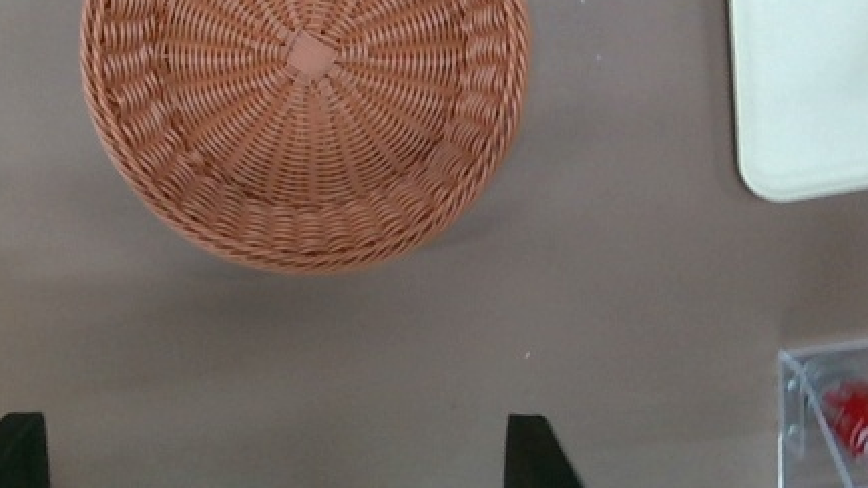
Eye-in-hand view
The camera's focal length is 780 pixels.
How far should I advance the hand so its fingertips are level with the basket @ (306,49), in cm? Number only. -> 40.1
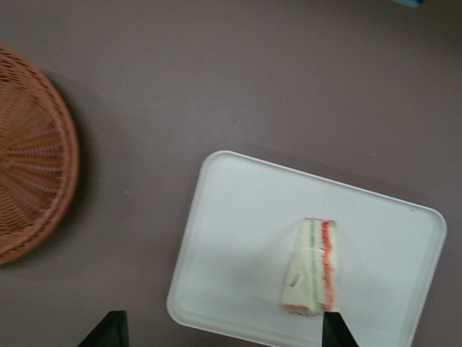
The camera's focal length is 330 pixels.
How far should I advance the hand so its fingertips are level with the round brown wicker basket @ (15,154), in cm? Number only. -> 30.9
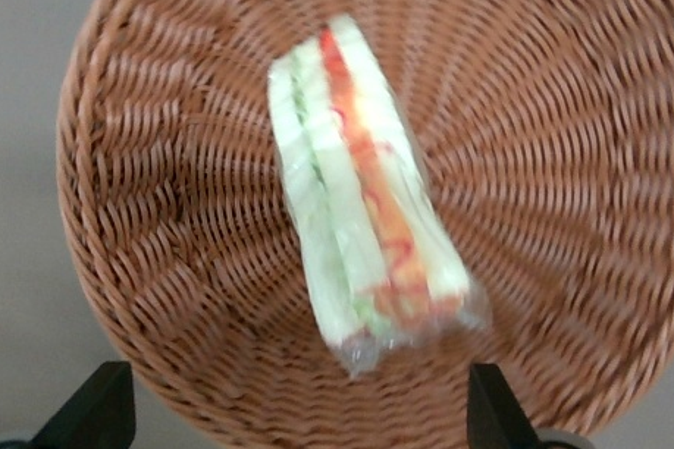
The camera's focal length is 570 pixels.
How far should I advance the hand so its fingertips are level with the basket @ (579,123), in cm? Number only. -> 12.5
